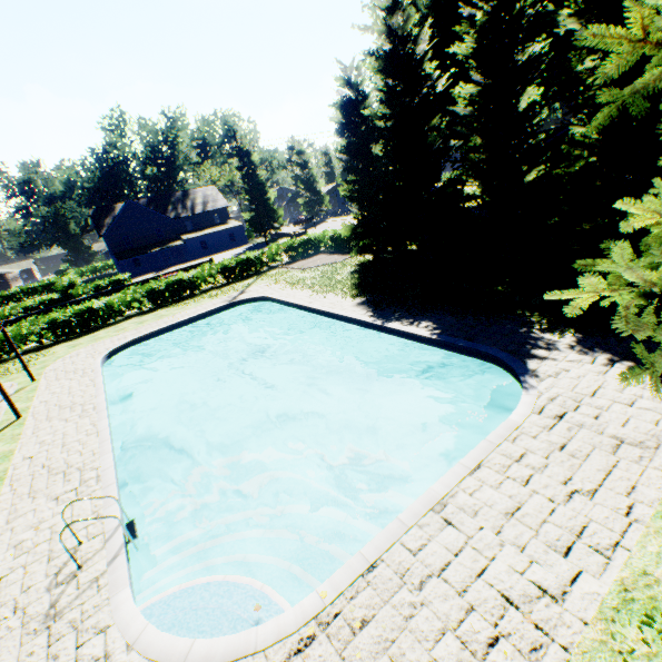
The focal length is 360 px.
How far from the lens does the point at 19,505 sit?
8992 mm

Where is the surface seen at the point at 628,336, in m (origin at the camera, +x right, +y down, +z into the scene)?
(7.92, 0.14, 9.32)

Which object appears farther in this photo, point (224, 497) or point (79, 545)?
point (224, 497)

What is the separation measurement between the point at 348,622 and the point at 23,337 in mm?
28820

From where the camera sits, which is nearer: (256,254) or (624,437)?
(624,437)

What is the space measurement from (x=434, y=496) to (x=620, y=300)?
4.20m

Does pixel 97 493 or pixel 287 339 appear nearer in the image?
pixel 97 493

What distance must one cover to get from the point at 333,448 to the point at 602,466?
7227mm

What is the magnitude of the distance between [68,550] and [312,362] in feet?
42.0

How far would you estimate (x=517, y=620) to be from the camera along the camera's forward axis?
4404 millimetres

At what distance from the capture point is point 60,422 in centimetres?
1290

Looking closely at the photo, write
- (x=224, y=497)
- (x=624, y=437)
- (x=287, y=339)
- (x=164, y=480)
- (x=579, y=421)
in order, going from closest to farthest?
(x=624, y=437)
(x=579, y=421)
(x=224, y=497)
(x=164, y=480)
(x=287, y=339)

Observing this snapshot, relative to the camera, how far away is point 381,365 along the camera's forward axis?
15.4 m

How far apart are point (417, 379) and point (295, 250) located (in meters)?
23.7

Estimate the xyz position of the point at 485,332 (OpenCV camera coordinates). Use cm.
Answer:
(505, 3, 1152)

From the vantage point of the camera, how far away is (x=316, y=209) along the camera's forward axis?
7426 cm

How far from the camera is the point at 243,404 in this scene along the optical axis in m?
16.2

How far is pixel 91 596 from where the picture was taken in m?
6.17

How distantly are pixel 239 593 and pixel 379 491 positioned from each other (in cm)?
420

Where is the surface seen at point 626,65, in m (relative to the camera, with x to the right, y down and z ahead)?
(3.98, -3.58, 4.64)

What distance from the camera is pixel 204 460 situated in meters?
12.9

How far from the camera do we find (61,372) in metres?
18.4

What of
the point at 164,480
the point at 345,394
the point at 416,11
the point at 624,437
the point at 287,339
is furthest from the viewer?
the point at 416,11
